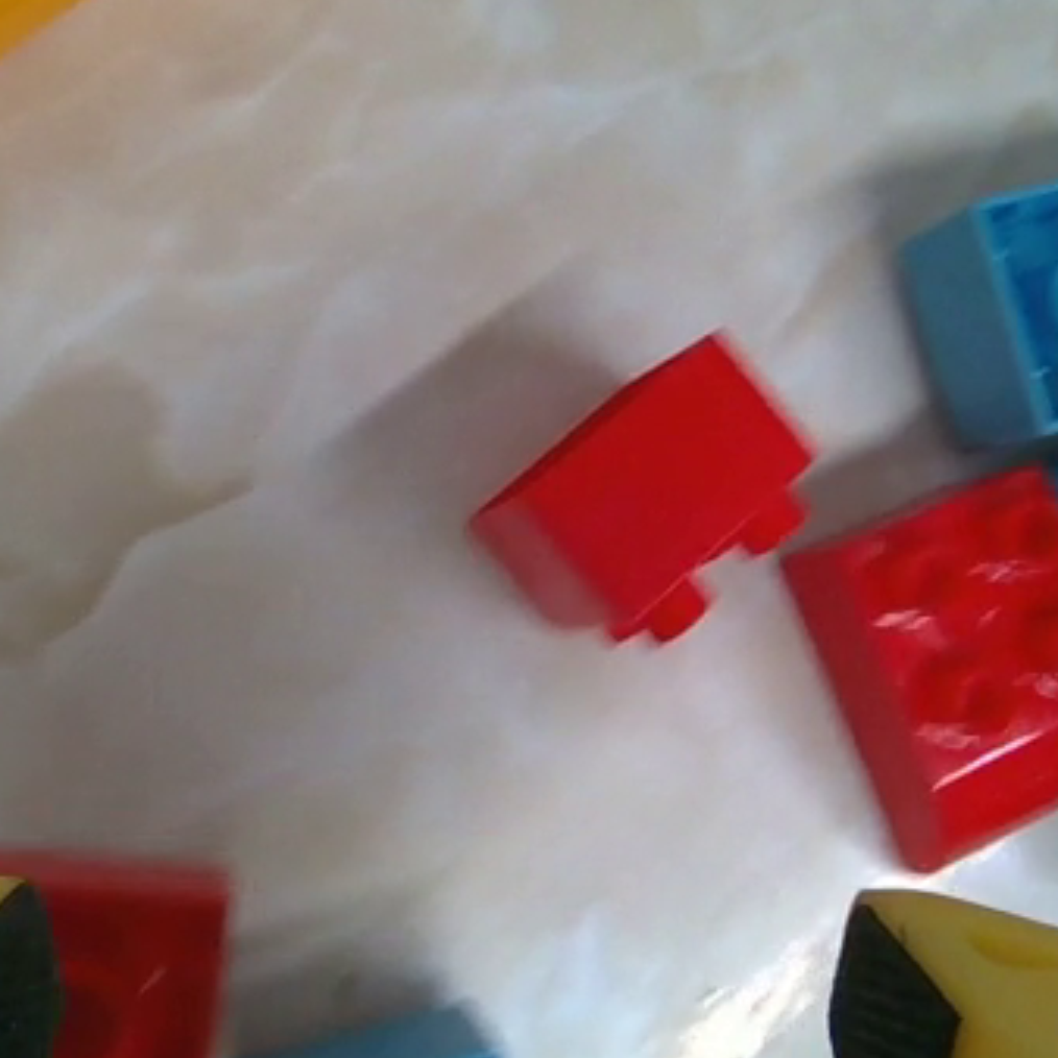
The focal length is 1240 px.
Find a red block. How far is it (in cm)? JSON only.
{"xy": [965, 658], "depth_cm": 15.6}
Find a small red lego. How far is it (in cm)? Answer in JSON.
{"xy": [649, 486], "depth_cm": 14.1}
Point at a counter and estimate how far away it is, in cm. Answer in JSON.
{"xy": [236, 330], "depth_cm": 16.5}
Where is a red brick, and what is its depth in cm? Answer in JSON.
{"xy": [126, 987], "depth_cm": 13.4}
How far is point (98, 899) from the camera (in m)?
0.14
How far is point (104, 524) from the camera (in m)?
0.16
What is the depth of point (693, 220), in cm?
17.8
